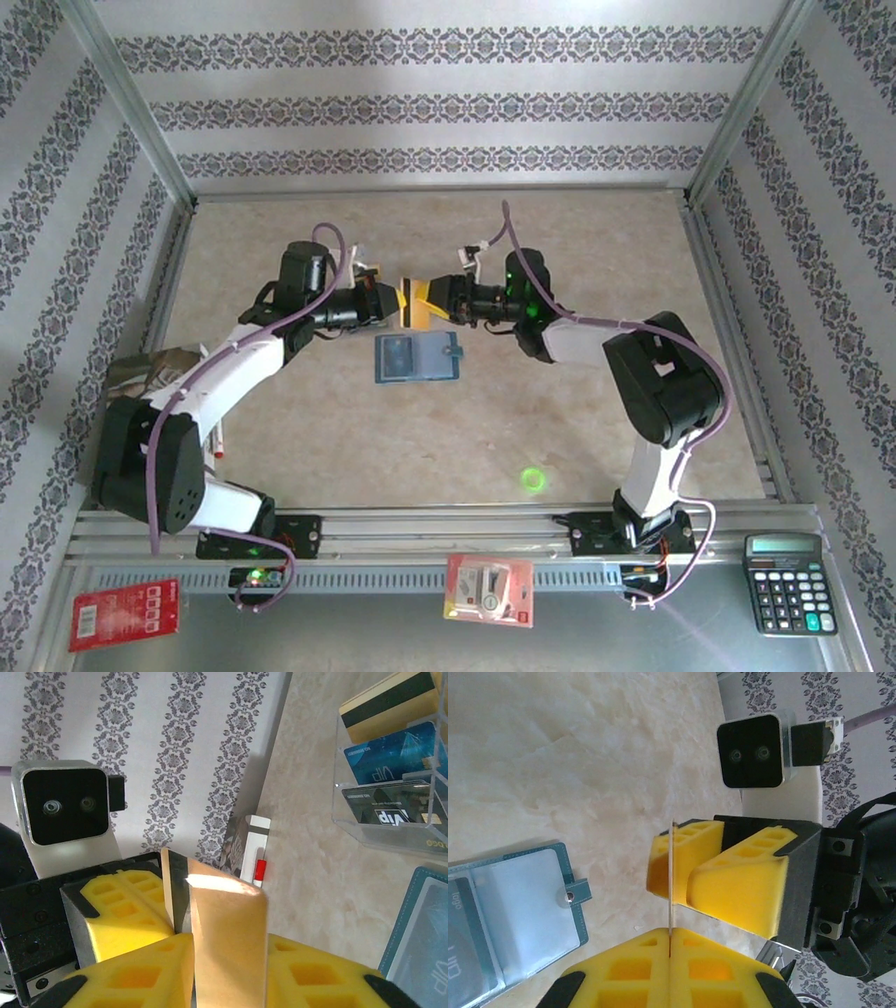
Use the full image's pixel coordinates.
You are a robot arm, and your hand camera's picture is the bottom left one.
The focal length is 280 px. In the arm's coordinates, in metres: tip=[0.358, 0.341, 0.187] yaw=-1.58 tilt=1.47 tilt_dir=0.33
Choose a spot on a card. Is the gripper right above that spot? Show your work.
Card: pixel (227, 910)
Spot straight below the gripper: (226, 947)
Error right in the image: about 0.015 m
Error up in the image: about 0.004 m
Image right, in the arm's axes = (cos(yaw), sin(yaw)) = (cos(-1.58), sin(-1.58)) = (-0.009, -1.000)
Image up, in the arm's axes = (-sin(yaw), cos(yaw)) = (1.000, -0.009)
Move = error right * image right + error up * image up = 0.015 * (-0.009, -1.000) + 0.004 * (1.000, -0.009) = (0.004, -0.015) m
Goal = tip + move = (0.358, 0.341) + (0.004, -0.015) = (0.362, 0.326) m
Distance to move = sqrt(0.004^2 + (-0.015)^2) = 0.016 m
Lined up (within 0.02 m)? 0.016 < 0.02, so yes
